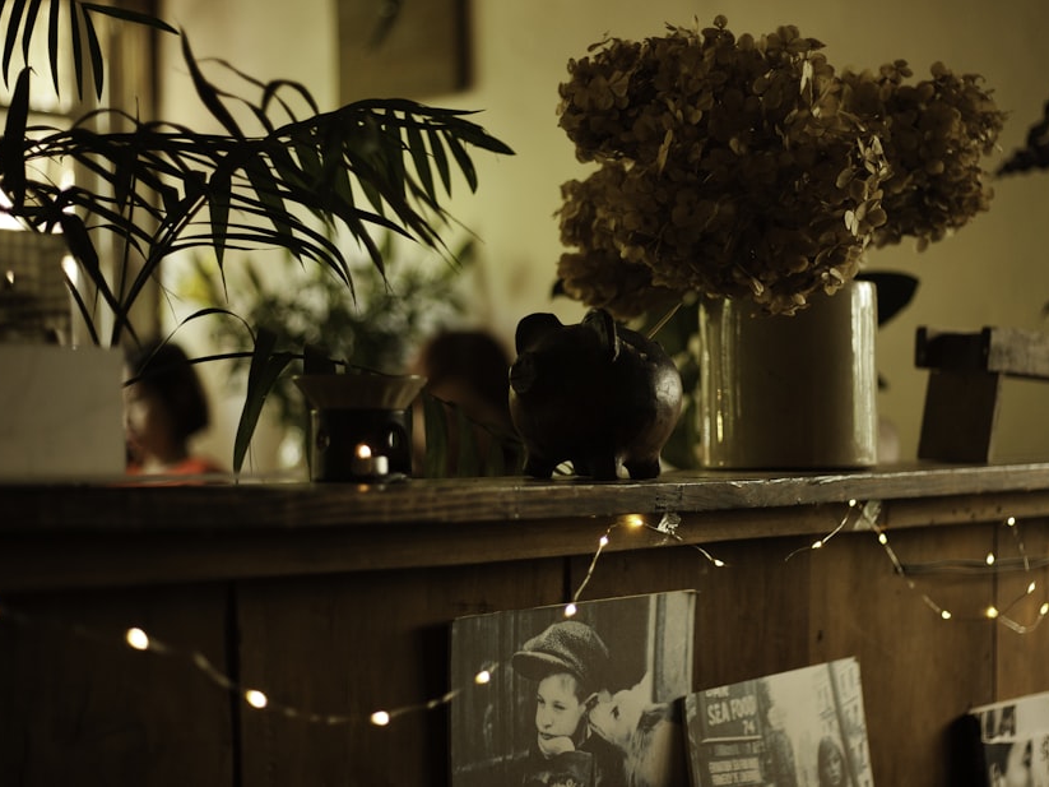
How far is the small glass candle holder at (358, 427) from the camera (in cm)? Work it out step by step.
Edges: (294, 382), (423, 382)
True span ~ 8.6 cm
Span in the image = 423 - 294 = 129 px
Focal length ~ 1270 px
Distance = focal length * true span / span in the image = 1270 * 8.6 / 129 = 84.7 cm
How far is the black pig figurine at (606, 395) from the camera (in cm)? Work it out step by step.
Edges: (509, 394), (682, 394)
True span ~ 13.6 cm
Span in the image = 682 - 509 = 173 px
Distance = focal length * true span / span in the image = 1270 * 13.6 / 173 = 99.8 cm
